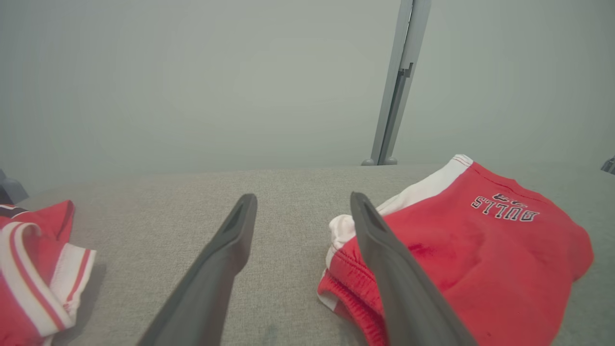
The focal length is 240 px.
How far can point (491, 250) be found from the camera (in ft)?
0.556

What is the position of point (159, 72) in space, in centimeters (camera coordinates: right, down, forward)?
(-32.3, -24.5, 50.1)

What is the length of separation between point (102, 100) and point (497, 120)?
1055mm

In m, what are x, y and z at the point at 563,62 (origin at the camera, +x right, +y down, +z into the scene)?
(0.732, -0.350, 0.627)

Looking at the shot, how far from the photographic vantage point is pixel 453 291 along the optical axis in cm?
13.8

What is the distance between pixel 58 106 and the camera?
494 mm

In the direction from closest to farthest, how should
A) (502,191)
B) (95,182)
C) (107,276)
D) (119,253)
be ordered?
(107,276)
(119,253)
(502,191)
(95,182)

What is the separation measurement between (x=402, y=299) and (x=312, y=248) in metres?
0.166

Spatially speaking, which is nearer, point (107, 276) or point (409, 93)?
point (107, 276)

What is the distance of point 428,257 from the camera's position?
167 millimetres

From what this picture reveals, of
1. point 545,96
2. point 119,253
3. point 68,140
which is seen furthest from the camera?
point 545,96

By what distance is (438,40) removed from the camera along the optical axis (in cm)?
56.7

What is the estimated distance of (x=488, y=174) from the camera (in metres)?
0.320

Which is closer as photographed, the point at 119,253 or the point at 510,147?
the point at 119,253

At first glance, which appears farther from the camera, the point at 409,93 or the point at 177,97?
the point at 409,93

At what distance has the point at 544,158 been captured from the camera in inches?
31.63

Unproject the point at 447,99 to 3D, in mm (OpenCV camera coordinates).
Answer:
(391, -238, 650)

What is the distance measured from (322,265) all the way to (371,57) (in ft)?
1.762

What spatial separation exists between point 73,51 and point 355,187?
2.039 feet

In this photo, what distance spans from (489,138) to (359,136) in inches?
17.30

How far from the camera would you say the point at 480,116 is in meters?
0.688

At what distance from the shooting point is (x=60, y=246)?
170 mm

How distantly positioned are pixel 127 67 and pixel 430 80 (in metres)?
0.721
